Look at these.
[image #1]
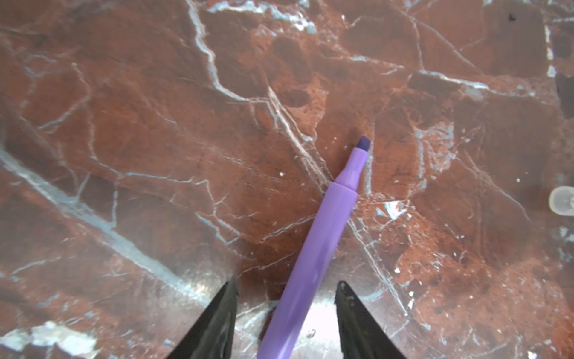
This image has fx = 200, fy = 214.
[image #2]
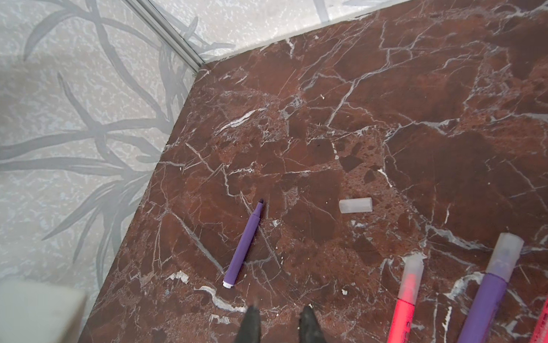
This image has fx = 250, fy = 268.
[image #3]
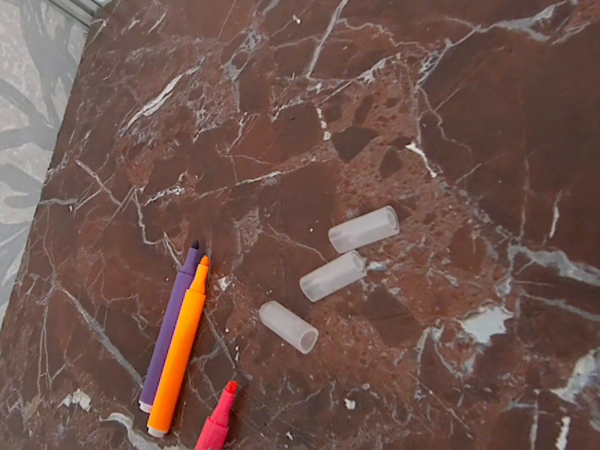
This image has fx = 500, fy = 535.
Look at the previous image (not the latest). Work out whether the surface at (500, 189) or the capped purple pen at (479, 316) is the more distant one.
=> the surface at (500, 189)
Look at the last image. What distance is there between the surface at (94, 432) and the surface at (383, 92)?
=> Straight line: 335 millimetres.
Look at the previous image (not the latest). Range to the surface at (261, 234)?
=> Estimated at 357 millimetres.
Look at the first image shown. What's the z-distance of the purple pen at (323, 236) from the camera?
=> The camera is 99 millimetres from the purple pen at (323, 236).
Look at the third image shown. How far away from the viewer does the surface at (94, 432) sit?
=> Somewhere near 403 millimetres.
